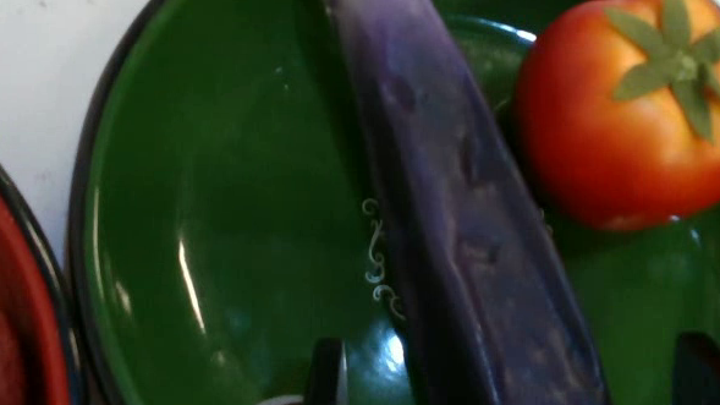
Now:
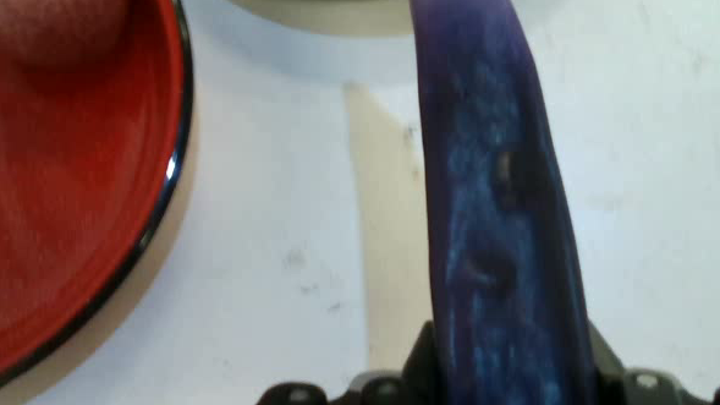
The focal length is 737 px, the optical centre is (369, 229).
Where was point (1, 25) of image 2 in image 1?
out of view
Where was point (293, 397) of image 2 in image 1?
on the gripper
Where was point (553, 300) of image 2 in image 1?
moved
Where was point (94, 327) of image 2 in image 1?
out of view
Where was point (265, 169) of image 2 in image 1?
out of view
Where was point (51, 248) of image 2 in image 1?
out of view
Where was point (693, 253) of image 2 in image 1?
out of view
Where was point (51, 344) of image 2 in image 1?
out of view
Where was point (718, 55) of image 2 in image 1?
out of view
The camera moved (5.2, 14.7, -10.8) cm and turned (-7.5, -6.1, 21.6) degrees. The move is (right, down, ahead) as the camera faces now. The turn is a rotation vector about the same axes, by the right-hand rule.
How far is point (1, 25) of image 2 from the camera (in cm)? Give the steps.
Same point in image 1: out of view, so can't triangulate
Depth by eye ≈ 27.9 cm
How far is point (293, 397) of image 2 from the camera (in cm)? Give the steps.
Same point in image 1: it moves with the camera, so can't triangulate
Depth by eye ≈ 13.1 cm
